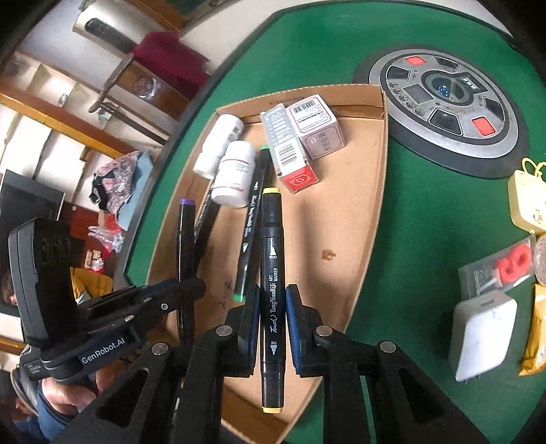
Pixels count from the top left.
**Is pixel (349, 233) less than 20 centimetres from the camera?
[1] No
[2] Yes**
2

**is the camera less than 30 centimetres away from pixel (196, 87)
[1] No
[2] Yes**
1

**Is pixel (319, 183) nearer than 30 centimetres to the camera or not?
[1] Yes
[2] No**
1

